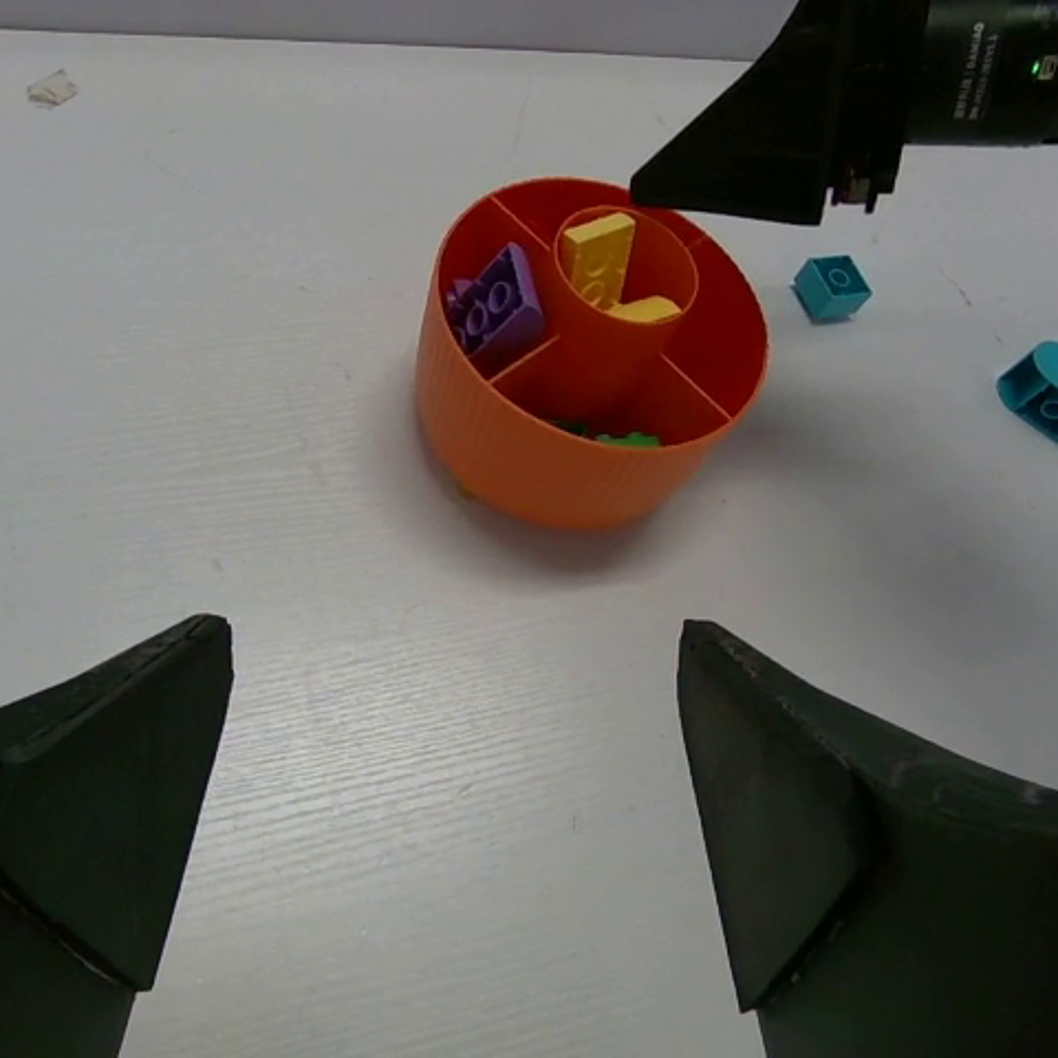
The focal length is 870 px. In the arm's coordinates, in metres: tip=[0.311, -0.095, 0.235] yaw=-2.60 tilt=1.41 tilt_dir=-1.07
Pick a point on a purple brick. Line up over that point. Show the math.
Purple brick: pixel (494, 314)
Where the gripper would land: (337, 854)
Offset right in the picture: about 0.040 m
Offset up in the picture: about 0.198 m
Picture right, in the arm's axes = (cos(yaw), sin(yaw)) = (cos(-2.60), sin(-2.60)) = (-0.857, -0.516)
Picture up, in the arm's axes = (-sin(yaw), cos(yaw)) = (0.516, -0.857)
Move = offset right * picture right + offset up * picture up = 0.040 * (-0.857, -0.516) + 0.198 * (0.516, -0.857) = (0.068, -0.190) m
Target = tip + move = (0.311, -0.095) + (0.068, -0.190) = (0.379, -0.285) m
Distance to move = sqrt(0.068^2 + (-0.190)^2) = 0.202 m
Lined up to begin with (within 0.02 m)? 0.202 >= 0.02, so no
